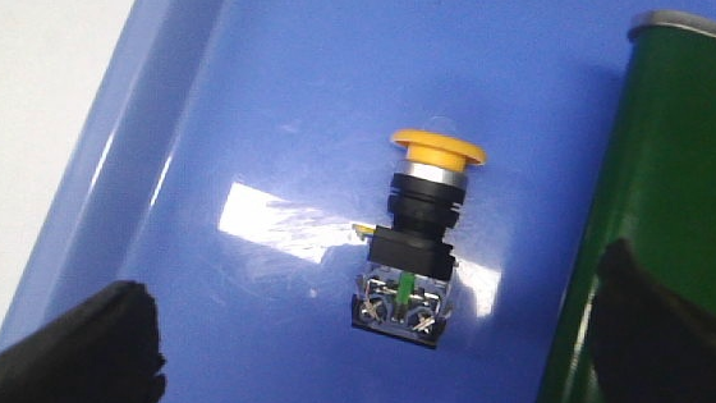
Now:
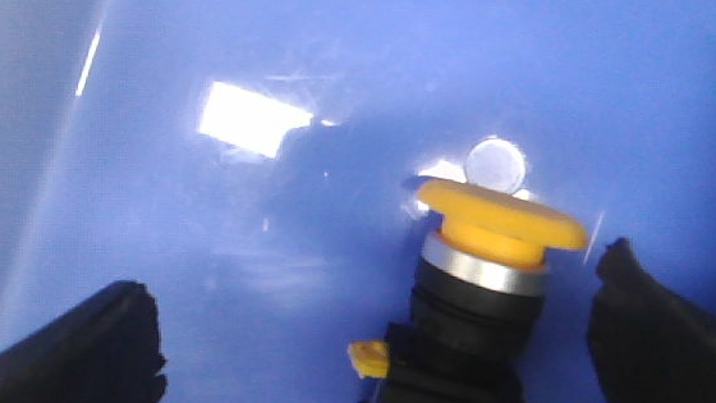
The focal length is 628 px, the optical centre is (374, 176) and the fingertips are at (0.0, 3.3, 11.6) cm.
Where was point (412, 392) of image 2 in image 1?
[388, 241]
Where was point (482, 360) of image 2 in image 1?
[430, 223]
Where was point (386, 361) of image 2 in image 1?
[373, 227]
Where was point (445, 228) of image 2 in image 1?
[408, 154]
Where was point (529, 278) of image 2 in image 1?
[457, 177]
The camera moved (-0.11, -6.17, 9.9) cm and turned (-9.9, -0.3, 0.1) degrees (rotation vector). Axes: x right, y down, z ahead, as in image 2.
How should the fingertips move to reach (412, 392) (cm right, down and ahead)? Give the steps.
Match in image 1: (388, 241)
Lens distortion: small
With the camera's turn undone = (388, 241) rotated by (9.9, 0.3, -0.1) degrees = (391, 132)
Shift in y = 132 - 392 = -260 px
Pixels from centre = 132 - 176 = -44 px
Depth = (focal length · move down - pixels from centre · move ahead) / shift = (628 · (-6.17) - (-44) · 9.9) / (-260) = (-3874.76 - (-435.6)) / (-260) = -3439.16 / (-260) = 13.2 cm
Right of the camera = (x - centre x) · depth / focal length = (412 - 374) · 13.2 / 628 = 0.8 cm
Down from the camera = (y - centre y) · depth / focal length = (392 - 176) · 13.2 / 628 = 4.5 cm
From the fingertips = (right, down, depth) - fingertips = (0.8, 4.5, 13.2) - (0.0, 3.3, 11.6) = (0.8, 1.2, 1.6) cm
Between the fingers? maybe
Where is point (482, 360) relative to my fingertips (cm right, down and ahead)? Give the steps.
Match in image 1: (430, 223)
Lens distortion: small
With the camera's turn undone = (430, 223) rotated by (9.9, 0.3, -0.1) degrees = (433, 114)
Shift in y = 114 - 360 = -246 px
Pixels from centre = 114 - 176 = -62 px
Depth = (focal length · move down - pixels from centre · move ahead) / shift = (628 · (-6.17) - (-62) · 9.9) / (-246) = (-3874.76 - (-613.8)) / (-246) = -3260.96 / (-246) = 13.3 cm
Right of the camera = (x - centre x) · depth / focal length = (482 - 374) · 13.3 / 628 = 2.3 cm
Down from the camera = (y - centre y) · depth / focal length = (360 - 176) · 13.3 / 628 = 3.9 cm
From the fingertips = (right, down, depth) - fingertips = (2.3, 3.9, 13.3) - (0.0, 3.3, 11.6) = (2.3, 0.6, 1.7) cm
Between the fingers? maybe
